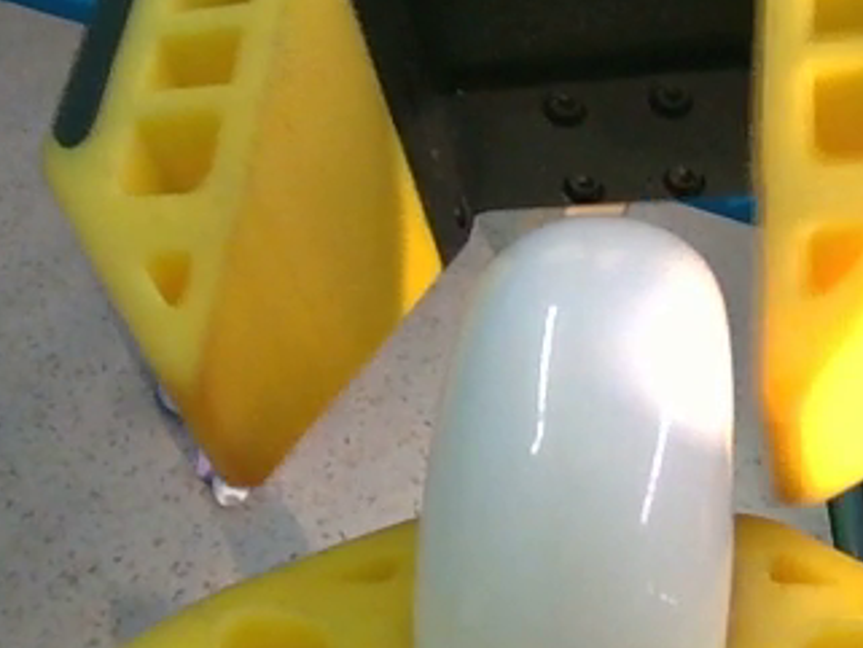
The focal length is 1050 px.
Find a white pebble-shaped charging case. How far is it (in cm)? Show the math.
Pixel: (579, 504)
Opposite edges: (423, 507), (732, 526)
Size in pixels = √((732 − 423)² + (526 − 507)²) = 310 px
Actual size ≈ 1.9 cm
Distance = focal length × actual size ÷ size in pixels = 1050 × 1.9 ÷ 310 = 6.4 cm
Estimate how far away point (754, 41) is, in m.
0.14
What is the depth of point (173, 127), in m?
0.11
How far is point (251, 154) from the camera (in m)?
0.10
